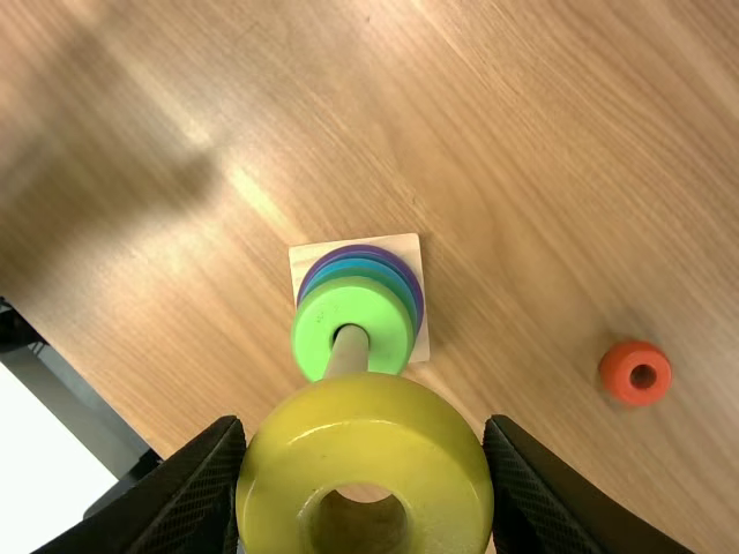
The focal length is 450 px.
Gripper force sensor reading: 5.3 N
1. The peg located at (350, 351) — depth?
157 mm
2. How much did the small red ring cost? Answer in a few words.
Can't tell from the photo.
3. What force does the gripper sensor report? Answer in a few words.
5.3 N
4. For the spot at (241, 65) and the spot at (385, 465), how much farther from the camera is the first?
218 mm
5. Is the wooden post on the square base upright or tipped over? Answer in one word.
Upright
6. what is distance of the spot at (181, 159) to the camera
299 mm
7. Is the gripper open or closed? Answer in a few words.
Closed on a yellow ring.
